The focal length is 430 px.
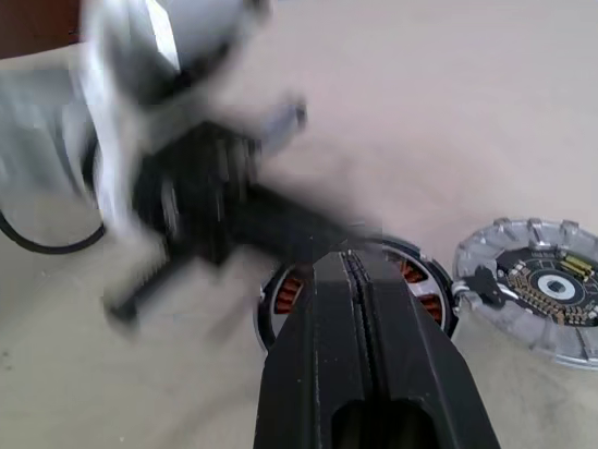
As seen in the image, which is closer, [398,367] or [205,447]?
[398,367]

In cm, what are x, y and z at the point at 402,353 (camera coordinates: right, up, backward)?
(1.5, -1.9, -6.3)

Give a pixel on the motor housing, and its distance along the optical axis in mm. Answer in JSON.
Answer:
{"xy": [357, 280], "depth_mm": 80}

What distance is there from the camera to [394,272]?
8.1 centimetres

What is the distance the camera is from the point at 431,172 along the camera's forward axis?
0.276 m

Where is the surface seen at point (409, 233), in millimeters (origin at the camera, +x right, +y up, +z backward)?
(62, -5, -242)

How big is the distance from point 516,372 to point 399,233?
92 millimetres

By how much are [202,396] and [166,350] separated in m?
0.032

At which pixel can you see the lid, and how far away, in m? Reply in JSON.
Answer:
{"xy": [559, 289], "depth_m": 0.182}

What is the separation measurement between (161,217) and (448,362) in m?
0.138

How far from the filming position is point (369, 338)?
0.218 feet

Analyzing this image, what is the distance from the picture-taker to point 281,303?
175 millimetres

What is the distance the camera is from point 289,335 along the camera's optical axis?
0.071 metres

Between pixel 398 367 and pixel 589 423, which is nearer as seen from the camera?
pixel 398 367

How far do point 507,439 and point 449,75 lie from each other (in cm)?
30.3

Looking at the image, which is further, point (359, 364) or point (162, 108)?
point (162, 108)

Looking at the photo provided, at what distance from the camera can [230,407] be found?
0.184m

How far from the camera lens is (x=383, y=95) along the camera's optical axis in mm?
357

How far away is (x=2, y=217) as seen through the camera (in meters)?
0.293
